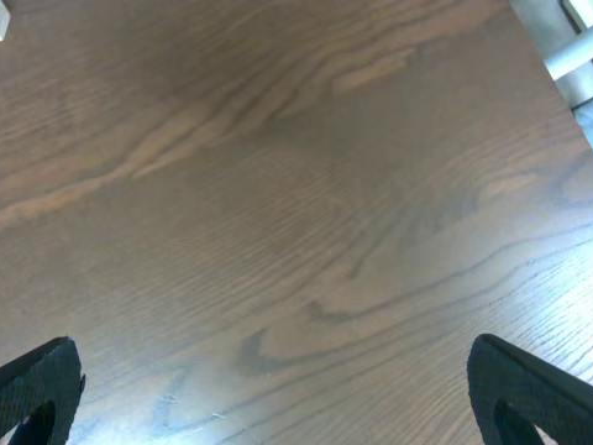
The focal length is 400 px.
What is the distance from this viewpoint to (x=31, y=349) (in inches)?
12.78

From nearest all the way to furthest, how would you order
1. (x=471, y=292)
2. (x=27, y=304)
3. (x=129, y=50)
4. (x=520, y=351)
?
(x=520, y=351)
(x=27, y=304)
(x=129, y=50)
(x=471, y=292)

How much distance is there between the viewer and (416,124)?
1.485 feet

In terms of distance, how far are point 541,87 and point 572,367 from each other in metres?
0.33

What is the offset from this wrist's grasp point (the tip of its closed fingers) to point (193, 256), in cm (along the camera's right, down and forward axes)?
(-9.0, -0.3, 27.6)

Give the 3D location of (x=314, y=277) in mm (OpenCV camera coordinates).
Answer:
(17, 54, 397)

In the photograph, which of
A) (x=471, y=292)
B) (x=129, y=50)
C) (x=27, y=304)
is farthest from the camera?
(x=471, y=292)

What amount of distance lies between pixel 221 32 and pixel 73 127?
0.18 m

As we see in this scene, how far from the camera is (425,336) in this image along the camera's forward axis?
1.366 feet

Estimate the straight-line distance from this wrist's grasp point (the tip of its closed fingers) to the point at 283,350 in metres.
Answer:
0.30

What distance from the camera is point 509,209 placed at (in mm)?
465

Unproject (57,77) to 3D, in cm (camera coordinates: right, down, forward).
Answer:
(-22.8, -13.8, 36.3)

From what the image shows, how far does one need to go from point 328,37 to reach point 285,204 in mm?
195

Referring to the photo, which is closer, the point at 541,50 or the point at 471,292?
the point at 471,292

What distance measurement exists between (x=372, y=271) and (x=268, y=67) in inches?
9.33

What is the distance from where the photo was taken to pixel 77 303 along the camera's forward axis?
0.34 m

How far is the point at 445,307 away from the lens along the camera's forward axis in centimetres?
42.7

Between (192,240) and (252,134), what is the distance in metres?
0.12

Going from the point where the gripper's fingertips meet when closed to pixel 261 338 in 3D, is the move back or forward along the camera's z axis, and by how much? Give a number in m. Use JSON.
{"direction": "forward", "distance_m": 0.280}

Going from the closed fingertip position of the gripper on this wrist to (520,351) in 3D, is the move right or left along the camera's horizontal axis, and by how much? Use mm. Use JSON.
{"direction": "right", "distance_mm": 52}

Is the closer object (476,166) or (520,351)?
(520,351)

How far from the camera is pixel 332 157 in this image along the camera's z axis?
42.1 centimetres

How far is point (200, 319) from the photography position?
364 mm

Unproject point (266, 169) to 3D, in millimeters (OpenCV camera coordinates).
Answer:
(-31, -52, 401)

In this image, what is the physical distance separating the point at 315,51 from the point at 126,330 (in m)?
0.34

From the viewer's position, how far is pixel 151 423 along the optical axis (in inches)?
13.40

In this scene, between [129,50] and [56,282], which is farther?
[129,50]
